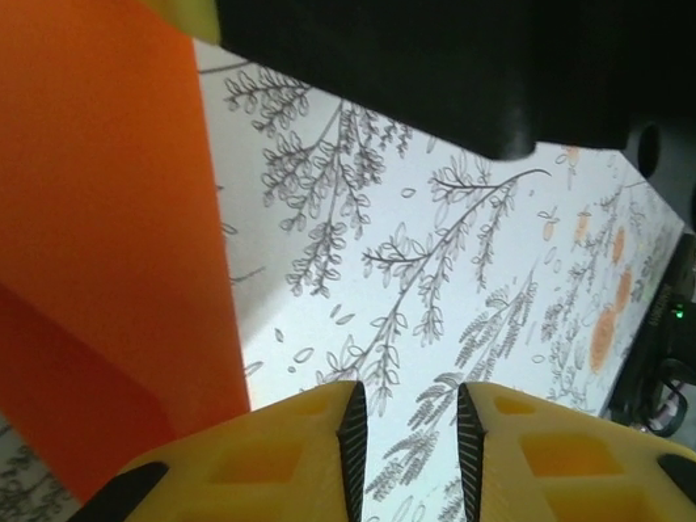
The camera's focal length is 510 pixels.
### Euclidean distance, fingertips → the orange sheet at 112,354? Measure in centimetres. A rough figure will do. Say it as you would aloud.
five centimetres

